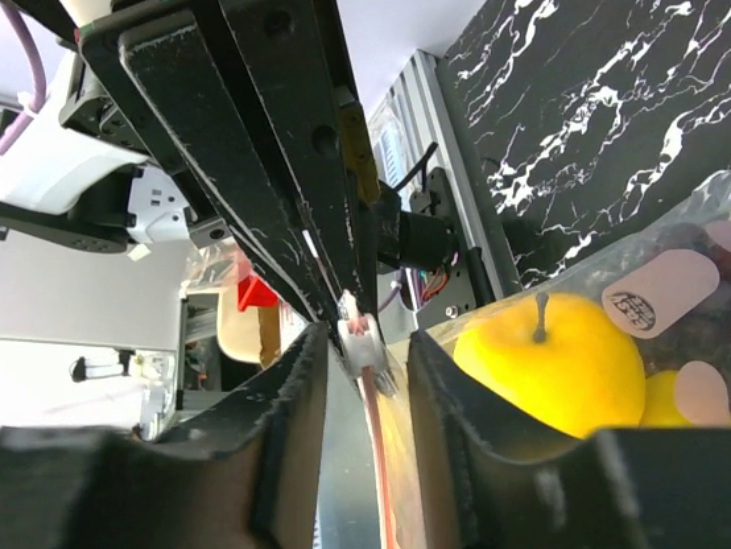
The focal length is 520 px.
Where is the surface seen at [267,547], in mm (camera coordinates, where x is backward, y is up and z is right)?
(-77, -40, -15)

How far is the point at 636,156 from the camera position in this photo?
0.40 metres

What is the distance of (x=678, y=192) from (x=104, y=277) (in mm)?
2343

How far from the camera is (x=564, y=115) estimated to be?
0.47 metres

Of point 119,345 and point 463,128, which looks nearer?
point 463,128

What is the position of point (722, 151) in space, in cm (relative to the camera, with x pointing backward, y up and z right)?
(-34.1, 8.3, 24.1)

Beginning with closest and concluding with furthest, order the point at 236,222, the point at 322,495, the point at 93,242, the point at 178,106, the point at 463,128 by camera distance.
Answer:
the point at 178,106, the point at 236,222, the point at 93,242, the point at 463,128, the point at 322,495

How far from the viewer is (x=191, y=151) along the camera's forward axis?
14.2 cm

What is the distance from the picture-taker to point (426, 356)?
118 mm

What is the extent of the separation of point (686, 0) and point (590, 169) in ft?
0.46

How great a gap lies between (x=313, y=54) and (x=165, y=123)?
4.4cm

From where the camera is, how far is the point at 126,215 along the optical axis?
0.47 metres

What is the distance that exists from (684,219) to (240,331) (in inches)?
54.99

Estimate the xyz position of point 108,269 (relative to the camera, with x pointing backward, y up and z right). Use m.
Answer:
(-2.283, 0.021, -1.136)

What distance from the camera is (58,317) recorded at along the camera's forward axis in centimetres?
214.5

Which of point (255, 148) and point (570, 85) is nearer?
point (255, 148)

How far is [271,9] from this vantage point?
0.13m

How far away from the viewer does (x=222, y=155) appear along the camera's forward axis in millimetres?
144

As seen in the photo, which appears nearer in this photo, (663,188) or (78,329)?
(663,188)

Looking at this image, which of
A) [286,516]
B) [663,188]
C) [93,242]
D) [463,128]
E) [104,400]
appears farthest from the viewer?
[104,400]

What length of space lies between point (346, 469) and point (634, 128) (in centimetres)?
56.5

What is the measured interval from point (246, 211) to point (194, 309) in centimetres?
254.3

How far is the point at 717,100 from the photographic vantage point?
0.35 metres
